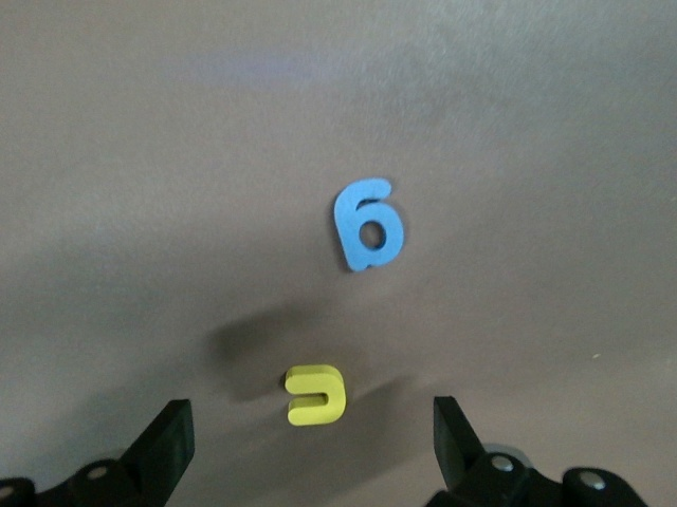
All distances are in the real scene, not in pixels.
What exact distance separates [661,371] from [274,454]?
177 mm

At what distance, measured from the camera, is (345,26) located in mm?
145

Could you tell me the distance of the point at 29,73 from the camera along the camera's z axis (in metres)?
0.145

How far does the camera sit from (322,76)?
0.149 meters

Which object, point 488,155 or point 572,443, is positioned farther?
point 572,443

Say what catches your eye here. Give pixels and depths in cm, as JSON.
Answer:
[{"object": "small yellow letter", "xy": [314, 395], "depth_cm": 17.5}]

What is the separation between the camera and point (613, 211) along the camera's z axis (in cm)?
16.4

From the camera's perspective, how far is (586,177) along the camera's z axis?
161mm

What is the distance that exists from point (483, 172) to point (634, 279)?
0.081 m

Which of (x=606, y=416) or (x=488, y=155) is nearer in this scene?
(x=488, y=155)

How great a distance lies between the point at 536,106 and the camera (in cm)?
15.4

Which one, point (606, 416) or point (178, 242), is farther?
point (606, 416)

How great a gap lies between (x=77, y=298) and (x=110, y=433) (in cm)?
6.2

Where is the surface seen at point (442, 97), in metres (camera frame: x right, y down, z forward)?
(0.038, -0.059, 0.152)

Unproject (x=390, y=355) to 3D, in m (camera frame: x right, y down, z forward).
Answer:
(0.021, 0.043, 0.174)

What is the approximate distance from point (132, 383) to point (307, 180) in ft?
0.372

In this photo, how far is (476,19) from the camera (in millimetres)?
147

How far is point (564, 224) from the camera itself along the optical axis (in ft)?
0.539
